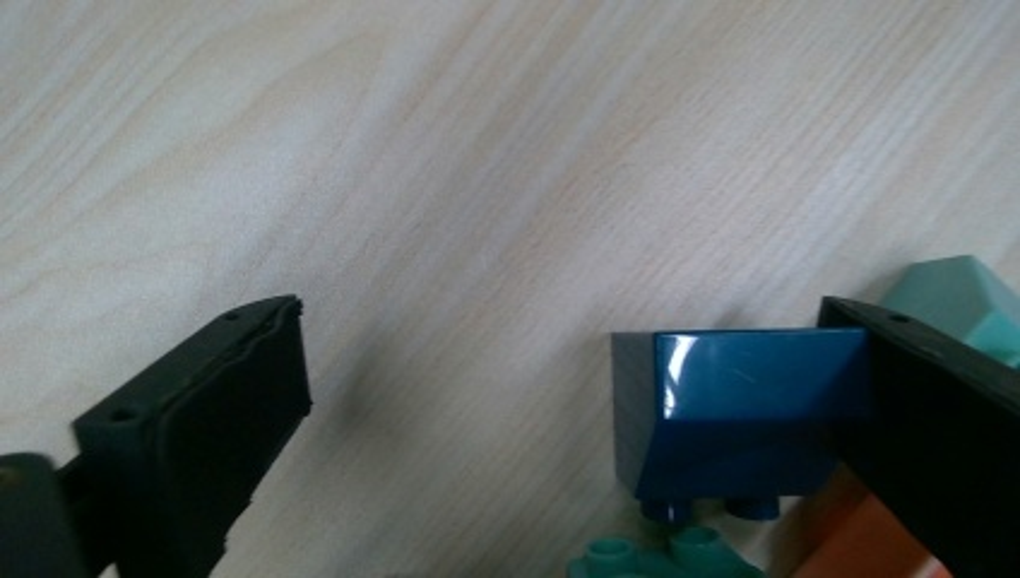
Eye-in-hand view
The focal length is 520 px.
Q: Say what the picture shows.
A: A wrist camera looks down past two black gripper fingers at a pale wood-grain surface with a dark blue toy block and parts of teal and orange-red objects near the right and bottom edges.
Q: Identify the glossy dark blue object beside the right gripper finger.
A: It is a toy building block with studs.
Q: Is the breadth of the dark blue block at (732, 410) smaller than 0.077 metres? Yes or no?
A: yes
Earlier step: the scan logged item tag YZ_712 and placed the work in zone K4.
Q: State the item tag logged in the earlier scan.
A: The item tag logged was YZ_712.
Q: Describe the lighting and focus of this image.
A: Dim lighting, slightly soft focus.
